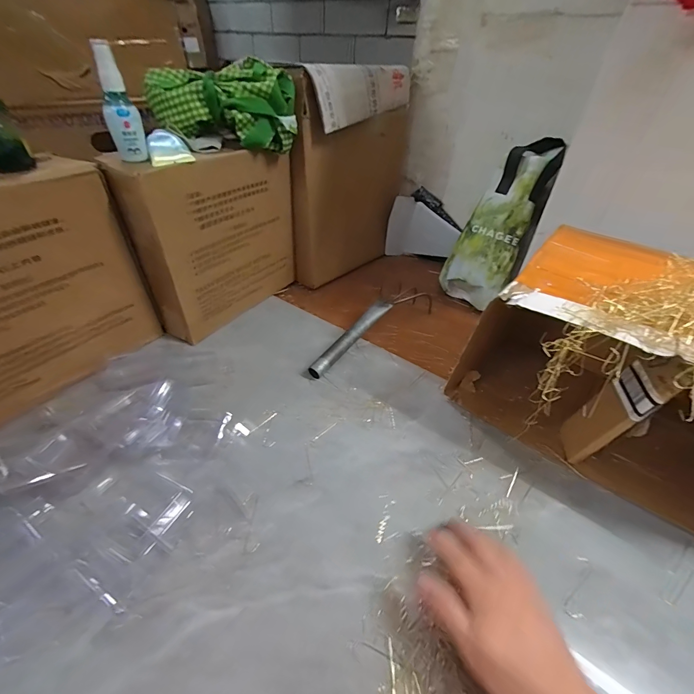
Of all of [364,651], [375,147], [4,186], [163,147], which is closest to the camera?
[364,651]

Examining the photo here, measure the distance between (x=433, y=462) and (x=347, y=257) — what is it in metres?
0.496

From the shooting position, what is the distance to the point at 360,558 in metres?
0.355

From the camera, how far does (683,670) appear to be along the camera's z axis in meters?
0.303

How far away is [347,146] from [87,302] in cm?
49.9

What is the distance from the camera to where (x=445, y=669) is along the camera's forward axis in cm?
29.4

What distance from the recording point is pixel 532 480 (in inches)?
16.70

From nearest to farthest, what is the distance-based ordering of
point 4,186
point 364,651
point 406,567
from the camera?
point 364,651 → point 406,567 → point 4,186

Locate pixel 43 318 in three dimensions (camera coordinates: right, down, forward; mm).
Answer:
(-394, -37, 449)

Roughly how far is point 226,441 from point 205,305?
0.245m

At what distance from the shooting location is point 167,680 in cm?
28.5

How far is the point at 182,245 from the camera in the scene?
0.499 meters

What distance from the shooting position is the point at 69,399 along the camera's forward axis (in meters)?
0.505

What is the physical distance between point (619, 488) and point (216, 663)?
1.690 feet

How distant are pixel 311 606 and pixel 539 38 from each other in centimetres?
90.4

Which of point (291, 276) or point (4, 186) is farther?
point (291, 276)

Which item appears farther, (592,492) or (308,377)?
(308,377)

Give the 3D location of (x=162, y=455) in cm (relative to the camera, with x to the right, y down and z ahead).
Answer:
(-22.5, 13.2, 42.2)

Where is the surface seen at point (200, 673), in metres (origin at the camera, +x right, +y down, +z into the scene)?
(-0.122, 0.272, 0.288)

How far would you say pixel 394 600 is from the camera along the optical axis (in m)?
0.328

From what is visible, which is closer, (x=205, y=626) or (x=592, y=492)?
(x=205, y=626)

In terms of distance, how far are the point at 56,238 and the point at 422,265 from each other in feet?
2.376

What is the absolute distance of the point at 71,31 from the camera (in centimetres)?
52.2
